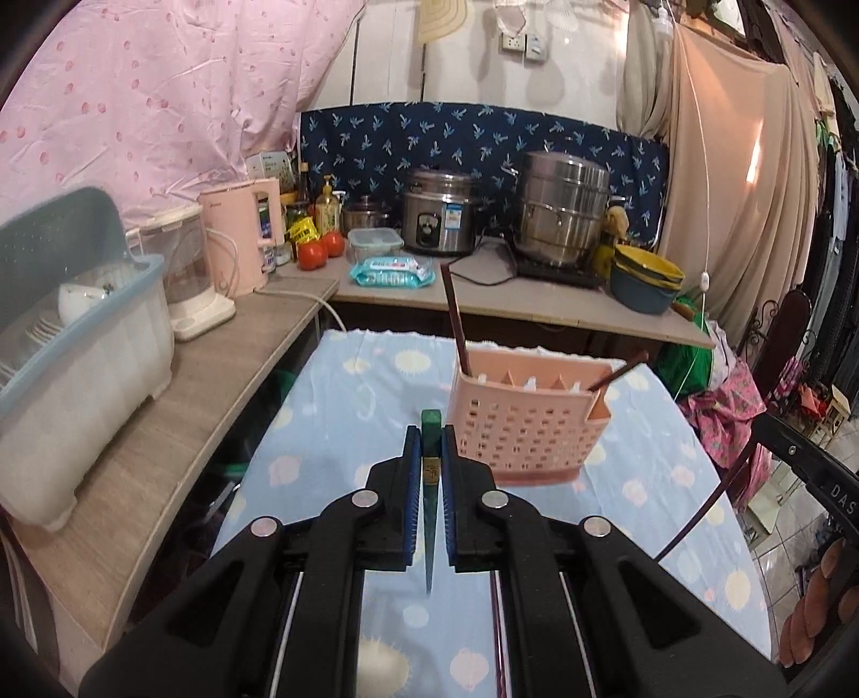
Input: How far from the camera would you say the blue patterned cloth at 368,146 is? Measure in mm.
Output: 1060
Input: Along the viewing direction, how far away is the rice cooker at 439,200? Measure in mm.
Output: 882
Input: the rice cooker at 439,200, width
Measure in mm.
Output: 212
